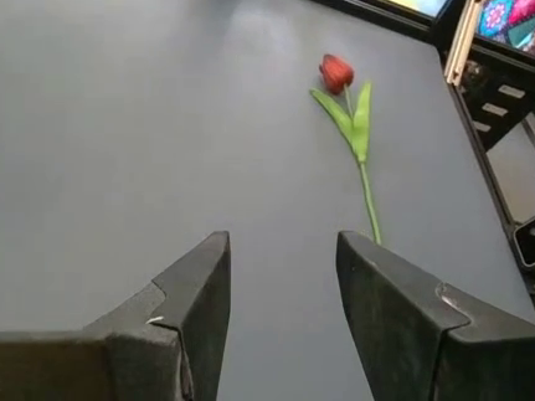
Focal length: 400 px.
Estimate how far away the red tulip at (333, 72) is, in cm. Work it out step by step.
Physical size ≈ 4.4 cm
Endpoints: (322, 61), (347, 86)
Apparent size = sqrt((347 - 322)^2 + (86 - 61)^2) = 35 px
Distance = focal length * physical size / apparent size = 400 * 4.4 / 35 = 50.3 cm
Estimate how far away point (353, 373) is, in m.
0.272
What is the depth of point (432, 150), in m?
0.476
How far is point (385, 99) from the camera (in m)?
0.518
